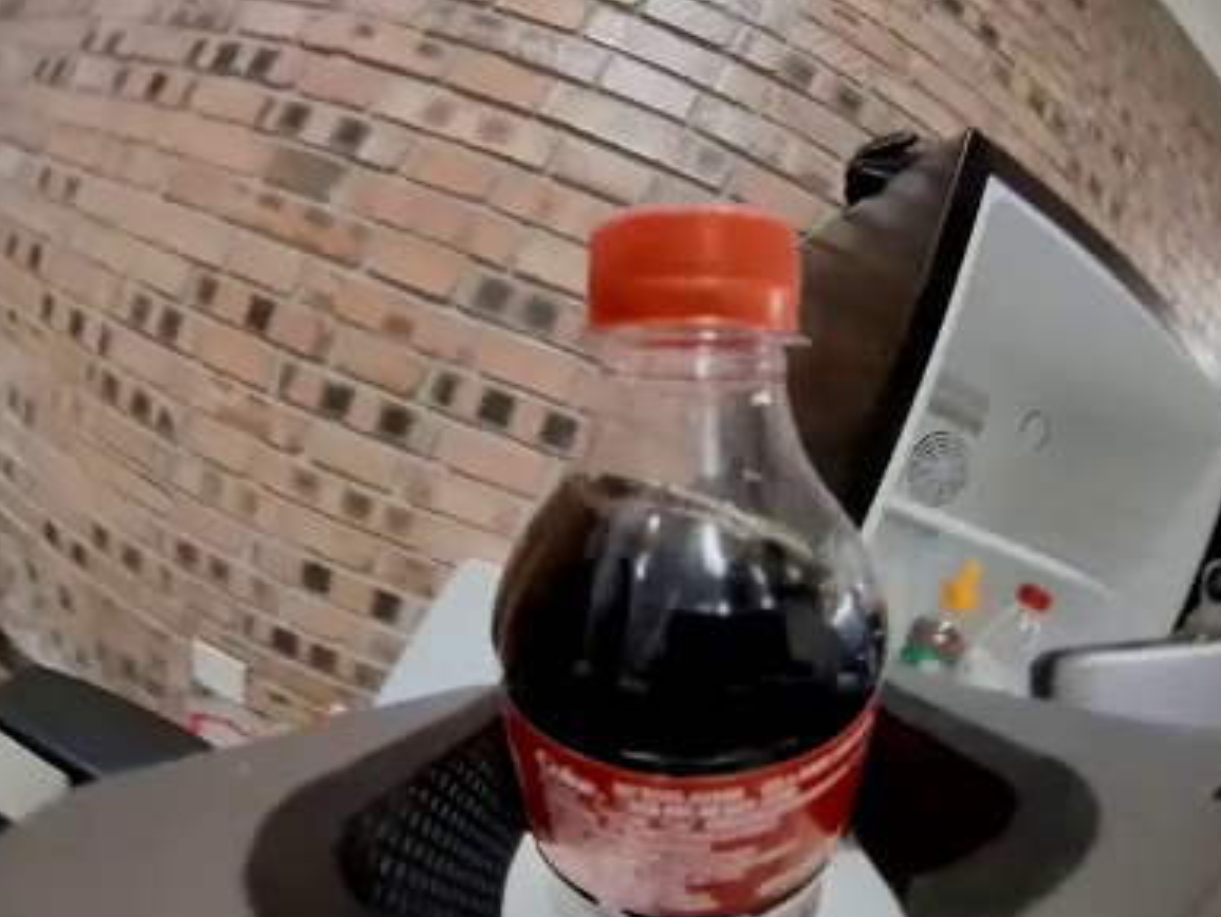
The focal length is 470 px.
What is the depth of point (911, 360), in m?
0.23
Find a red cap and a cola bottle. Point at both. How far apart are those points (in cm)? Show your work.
Red cap: at (667, 268), depth: about 6.8 cm
Cola bottle: at (686, 610), depth: about 6.4 cm
Gap in the image plane: about 4.9 cm
Depth gap = 6.8 - 6.4 = 0.4 cm
Total distance = sqrt(gap in the image plane^2 + depth gap^2) = sqrt(4.9^2 + 0.4^2) = 4.9 cm
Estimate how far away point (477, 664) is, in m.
0.37
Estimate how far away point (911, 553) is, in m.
0.48
